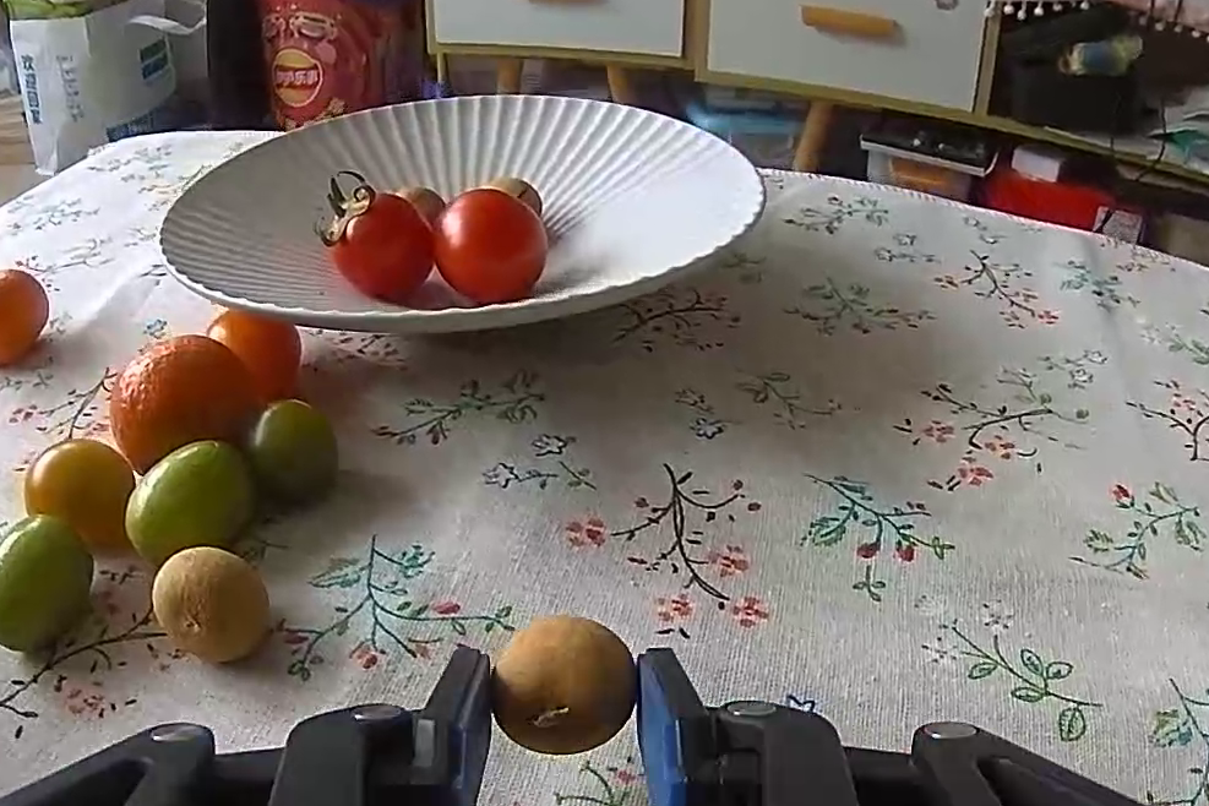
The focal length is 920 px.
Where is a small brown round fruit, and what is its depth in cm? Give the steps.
Location: (565, 684)
Opposite edges: (564, 614), (564, 755)
Span in pixels = 755 − 614 = 141 px
Physical span ≈ 2.2 cm
Depth = focal length × physical span / span in pixels = 920 × 2.2 / 141 = 14.4 cm
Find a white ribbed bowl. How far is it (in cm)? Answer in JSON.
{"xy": [642, 179], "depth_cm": 34.1}
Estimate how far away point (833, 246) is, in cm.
36.0
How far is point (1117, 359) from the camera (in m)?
0.298
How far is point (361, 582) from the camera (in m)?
0.210
